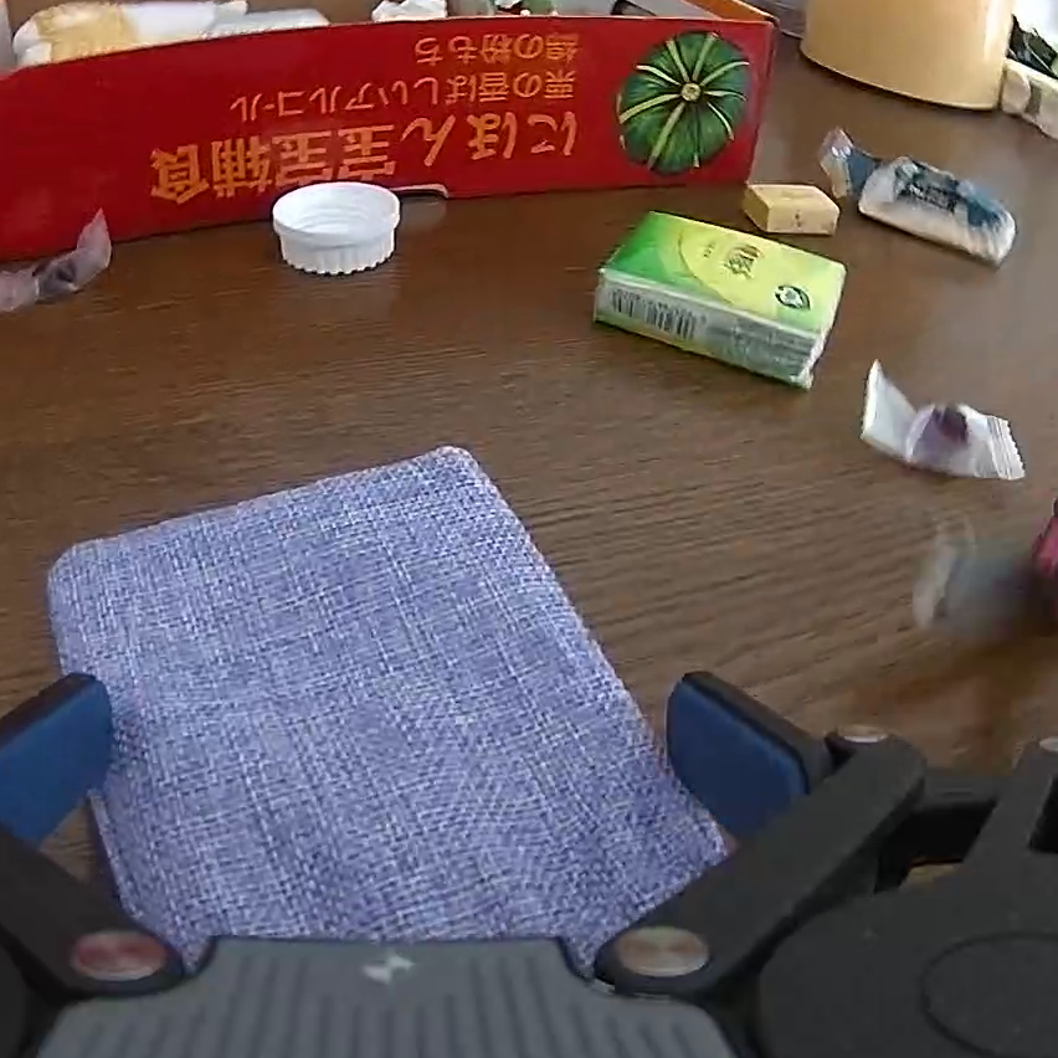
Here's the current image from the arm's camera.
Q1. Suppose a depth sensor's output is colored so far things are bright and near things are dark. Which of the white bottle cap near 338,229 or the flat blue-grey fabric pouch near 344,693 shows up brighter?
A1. the white bottle cap

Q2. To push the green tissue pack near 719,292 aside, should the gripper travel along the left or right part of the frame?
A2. right

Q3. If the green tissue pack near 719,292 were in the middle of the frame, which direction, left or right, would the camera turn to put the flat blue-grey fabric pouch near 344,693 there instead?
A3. left

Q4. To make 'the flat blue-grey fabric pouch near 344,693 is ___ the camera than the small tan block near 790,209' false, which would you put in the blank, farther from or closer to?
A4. farther from

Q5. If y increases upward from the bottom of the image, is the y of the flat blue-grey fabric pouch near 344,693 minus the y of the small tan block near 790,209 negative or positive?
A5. negative

